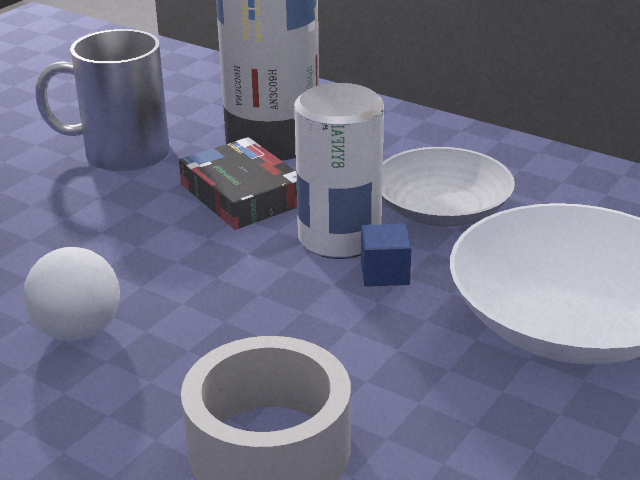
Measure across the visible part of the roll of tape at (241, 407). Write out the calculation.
True span ≈ 9.7 cm
Edge pixels: (182, 407), (350, 407)
Span in the image = 350 - 182 = 168 px
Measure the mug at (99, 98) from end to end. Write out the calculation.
True span ≈ 12.1 cm
Edge pixels: (93, 33), (107, 169)
Span in the image = sqrt((107 - 93)^2 + (169 - 33)^2) = 137 px
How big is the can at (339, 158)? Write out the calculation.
True span ≈ 13.3 cm
Edge pixels: (339, 83), (339, 258)
Span in the image = 258 - 83 = 175 px
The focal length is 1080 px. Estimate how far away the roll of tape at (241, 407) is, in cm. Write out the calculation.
Depth = focal length * true span / span in the image = 1080 * 9.7 / 168 = 62.4 cm
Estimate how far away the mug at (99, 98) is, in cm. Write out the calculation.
Depth = focal length * true span / span in the image = 1080 * 12.1 / 137 = 95.4 cm
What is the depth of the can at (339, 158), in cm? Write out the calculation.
Depth = focal length * true span / span in the image = 1080 * 13.3 / 175 = 82.1 cm
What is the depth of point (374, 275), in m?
0.798
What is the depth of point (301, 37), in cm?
92.1
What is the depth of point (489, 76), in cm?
127.6
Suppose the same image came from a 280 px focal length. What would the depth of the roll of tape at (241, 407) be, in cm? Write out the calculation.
Depth = focal length * true span / span in the image = 280 * 9.7 / 168 = 16.2 cm
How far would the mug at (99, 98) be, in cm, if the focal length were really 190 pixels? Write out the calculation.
Depth = focal length * true span / span in the image = 190 * 12.1 / 137 = 16.8 cm
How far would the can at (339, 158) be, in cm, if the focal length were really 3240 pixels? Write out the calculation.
Depth = focal length * true span / span in the image = 3240 * 13.3 / 175 = 246.2 cm
